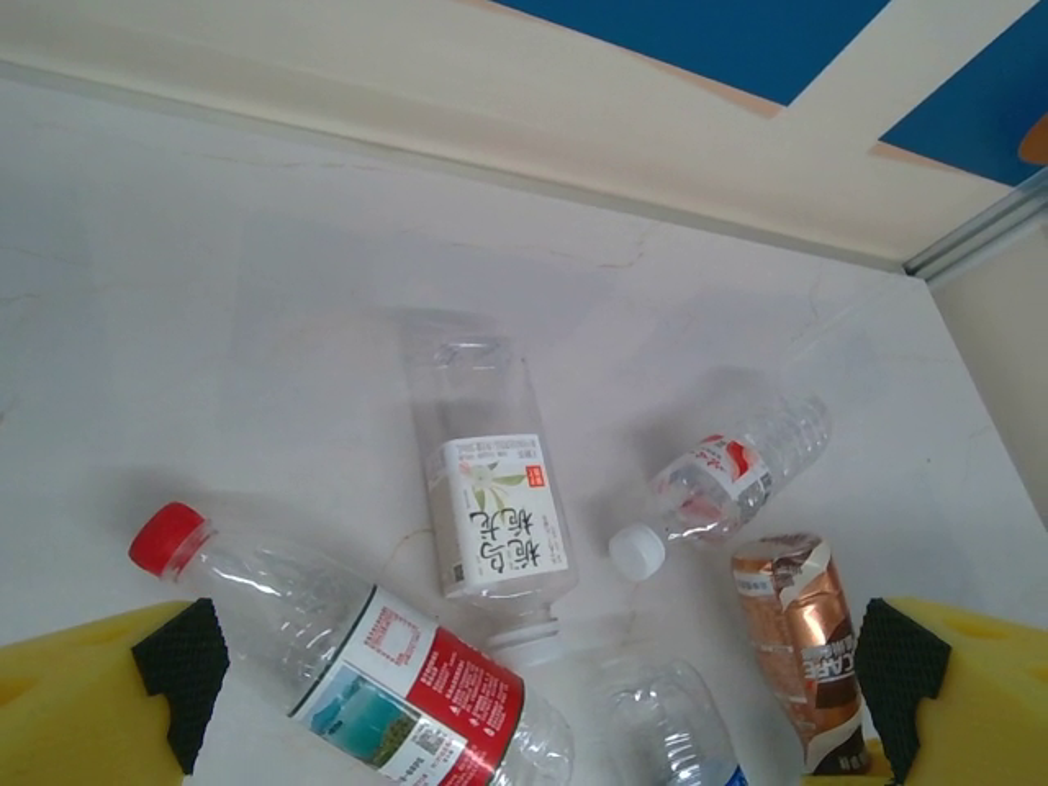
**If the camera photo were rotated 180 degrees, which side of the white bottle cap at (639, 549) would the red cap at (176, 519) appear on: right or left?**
Right.

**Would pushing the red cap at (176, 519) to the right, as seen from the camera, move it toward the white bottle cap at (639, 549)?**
Yes.

